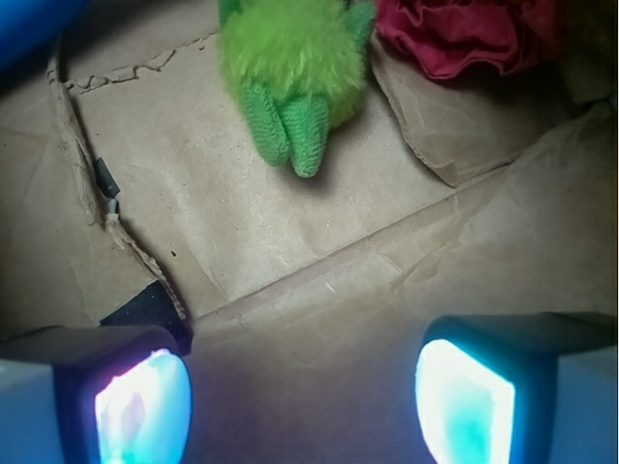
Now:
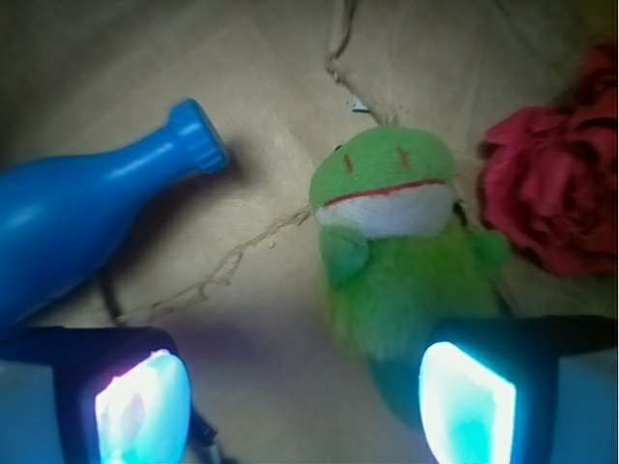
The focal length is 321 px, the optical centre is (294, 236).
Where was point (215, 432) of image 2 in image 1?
[117, 189]
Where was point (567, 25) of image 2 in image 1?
out of view
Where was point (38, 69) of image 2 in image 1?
out of view
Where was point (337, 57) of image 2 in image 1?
out of view
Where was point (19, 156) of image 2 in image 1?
out of view
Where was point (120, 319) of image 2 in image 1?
[65, 89]
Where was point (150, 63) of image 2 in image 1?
out of view
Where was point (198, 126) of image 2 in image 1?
out of view
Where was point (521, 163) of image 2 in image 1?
out of view
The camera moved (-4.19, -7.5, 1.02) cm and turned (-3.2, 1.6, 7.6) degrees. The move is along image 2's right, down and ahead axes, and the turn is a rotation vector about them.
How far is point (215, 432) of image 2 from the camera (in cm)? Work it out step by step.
In image 1: (117, 189)
Lens distortion: too large to triangulate
Depth by eye ≈ 9.6 cm
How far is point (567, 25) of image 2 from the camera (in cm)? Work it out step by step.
In image 1: out of view, so can't triangulate
Depth by eye ≈ 8.6 cm
